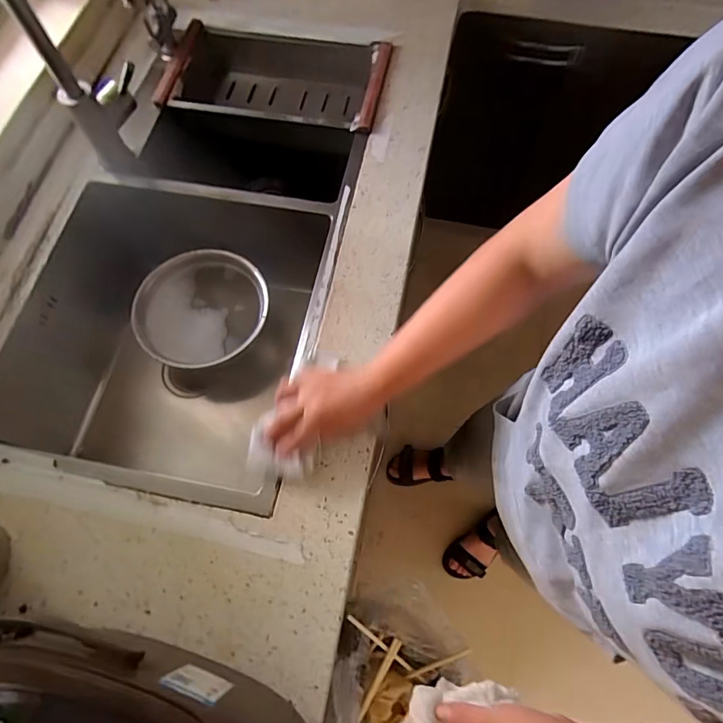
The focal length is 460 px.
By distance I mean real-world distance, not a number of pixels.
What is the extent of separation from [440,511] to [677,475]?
1123 millimetres

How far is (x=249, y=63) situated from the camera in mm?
845

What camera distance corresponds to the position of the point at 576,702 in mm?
1024

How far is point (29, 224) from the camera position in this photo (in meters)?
0.682

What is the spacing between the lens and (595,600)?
0.299 meters

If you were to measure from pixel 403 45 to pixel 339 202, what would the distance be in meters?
0.341

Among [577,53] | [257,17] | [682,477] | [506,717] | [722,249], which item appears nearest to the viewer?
[722,249]

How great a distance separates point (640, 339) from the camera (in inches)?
9.63

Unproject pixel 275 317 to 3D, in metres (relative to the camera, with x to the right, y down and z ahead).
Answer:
(-0.166, -0.083, 0.885)

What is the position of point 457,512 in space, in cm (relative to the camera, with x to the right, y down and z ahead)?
(27.5, 43.2, 129.0)

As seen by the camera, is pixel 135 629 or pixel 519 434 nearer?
pixel 519 434

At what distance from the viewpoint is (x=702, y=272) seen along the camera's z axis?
20.9cm

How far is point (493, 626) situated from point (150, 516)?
979 millimetres

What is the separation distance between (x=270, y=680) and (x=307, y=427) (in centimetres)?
25.7

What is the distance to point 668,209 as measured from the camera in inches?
8.41

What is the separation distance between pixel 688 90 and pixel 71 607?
650 millimetres

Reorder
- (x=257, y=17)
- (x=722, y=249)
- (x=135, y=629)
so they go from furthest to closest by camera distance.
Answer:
(x=257, y=17) > (x=135, y=629) > (x=722, y=249)

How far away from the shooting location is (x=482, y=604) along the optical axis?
3.782ft

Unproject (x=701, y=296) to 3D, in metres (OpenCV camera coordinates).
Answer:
(0.157, -0.030, 0.211)

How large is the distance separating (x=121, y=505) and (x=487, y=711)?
0.425 meters

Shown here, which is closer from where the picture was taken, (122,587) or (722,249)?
(722,249)

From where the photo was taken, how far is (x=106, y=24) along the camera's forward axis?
723 millimetres
